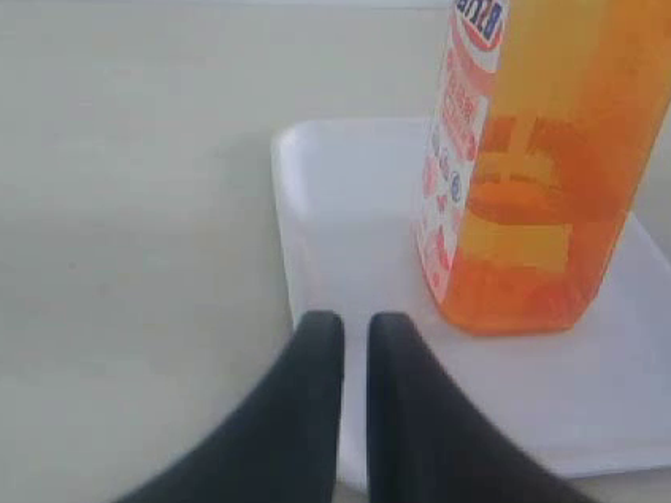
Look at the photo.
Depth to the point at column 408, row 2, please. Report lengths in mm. 669
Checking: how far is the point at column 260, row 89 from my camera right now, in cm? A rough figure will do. 54
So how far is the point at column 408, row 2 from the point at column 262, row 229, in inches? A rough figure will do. 13
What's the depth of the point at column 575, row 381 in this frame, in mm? 349
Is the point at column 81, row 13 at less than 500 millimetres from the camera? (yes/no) No.
